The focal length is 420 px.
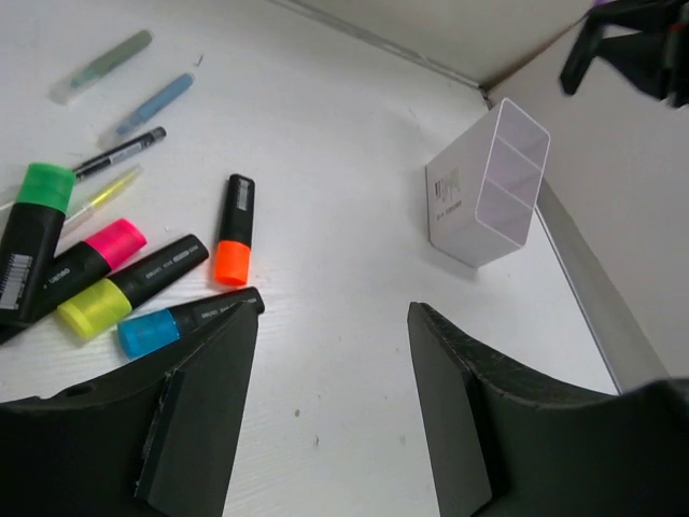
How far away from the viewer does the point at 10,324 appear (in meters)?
0.225

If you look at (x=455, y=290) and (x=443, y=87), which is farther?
(x=443, y=87)

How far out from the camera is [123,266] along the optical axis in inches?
11.44

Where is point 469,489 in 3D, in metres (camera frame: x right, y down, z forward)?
(0.023, 0.041, 0.077)

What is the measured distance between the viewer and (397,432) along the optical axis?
37.5cm

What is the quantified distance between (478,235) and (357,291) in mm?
173

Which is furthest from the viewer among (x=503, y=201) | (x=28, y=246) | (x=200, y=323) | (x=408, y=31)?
(x=408, y=31)

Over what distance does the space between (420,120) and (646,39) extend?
0.322 m

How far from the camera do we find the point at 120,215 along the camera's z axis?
306mm

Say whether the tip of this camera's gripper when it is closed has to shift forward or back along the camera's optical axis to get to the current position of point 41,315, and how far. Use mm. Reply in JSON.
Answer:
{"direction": "forward", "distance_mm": 93}

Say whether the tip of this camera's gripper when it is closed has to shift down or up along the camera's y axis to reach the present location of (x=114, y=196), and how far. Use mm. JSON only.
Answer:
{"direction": "up", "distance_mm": 66}

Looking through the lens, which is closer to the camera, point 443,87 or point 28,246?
point 28,246

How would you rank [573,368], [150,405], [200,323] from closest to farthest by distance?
[150,405], [200,323], [573,368]

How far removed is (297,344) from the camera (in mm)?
351

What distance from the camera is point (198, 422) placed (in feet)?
0.300

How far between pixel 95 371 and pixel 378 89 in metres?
0.506

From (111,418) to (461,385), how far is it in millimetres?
59

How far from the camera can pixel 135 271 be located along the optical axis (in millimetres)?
280

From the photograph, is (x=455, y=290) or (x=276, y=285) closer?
(x=276, y=285)

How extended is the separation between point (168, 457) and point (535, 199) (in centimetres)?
53.5

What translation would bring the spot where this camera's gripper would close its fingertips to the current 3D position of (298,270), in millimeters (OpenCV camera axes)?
(-38, -11, 234)

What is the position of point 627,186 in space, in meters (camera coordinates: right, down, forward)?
(0.485, -0.135, 0.723)

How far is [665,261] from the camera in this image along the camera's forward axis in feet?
2.250

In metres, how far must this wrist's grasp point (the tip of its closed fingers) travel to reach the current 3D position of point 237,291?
0.194

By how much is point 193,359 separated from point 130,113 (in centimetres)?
32.5

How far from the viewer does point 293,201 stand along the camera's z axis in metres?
0.413

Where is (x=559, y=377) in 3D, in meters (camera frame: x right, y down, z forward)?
(0.293, 0.156, 0.578)
